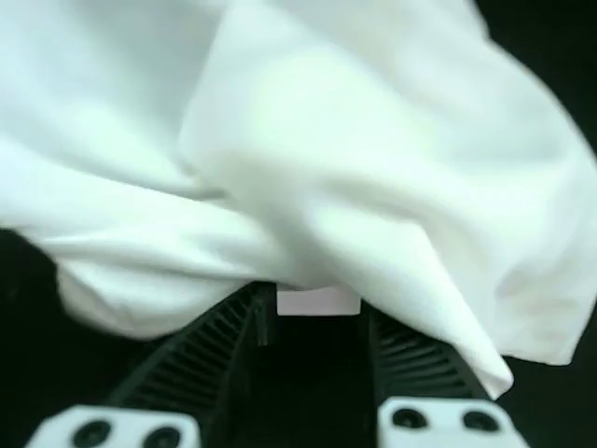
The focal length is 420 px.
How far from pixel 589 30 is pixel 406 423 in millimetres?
156

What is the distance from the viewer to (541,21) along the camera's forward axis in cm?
15.2

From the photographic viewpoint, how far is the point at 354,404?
0.532ft

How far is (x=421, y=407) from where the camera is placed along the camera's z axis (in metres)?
0.077

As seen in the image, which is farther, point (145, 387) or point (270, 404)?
point (270, 404)

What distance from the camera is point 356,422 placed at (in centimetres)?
16.4

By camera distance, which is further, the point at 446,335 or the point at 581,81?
the point at 581,81

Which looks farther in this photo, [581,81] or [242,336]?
[581,81]

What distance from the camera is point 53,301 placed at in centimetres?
15.6

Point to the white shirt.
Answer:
[326, 159]

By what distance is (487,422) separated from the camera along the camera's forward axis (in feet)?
0.249

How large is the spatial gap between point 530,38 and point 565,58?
0.015 metres

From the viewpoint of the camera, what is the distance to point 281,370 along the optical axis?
0.506ft

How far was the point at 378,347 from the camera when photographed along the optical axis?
97 mm

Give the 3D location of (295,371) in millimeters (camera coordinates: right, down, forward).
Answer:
(0, 56, 155)

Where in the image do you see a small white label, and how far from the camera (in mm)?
(317, 301), 125 mm

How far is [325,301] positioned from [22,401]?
12.5 centimetres

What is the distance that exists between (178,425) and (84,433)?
16 mm

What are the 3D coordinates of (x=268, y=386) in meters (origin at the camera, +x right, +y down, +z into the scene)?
(-0.010, 0.062, 0.159)
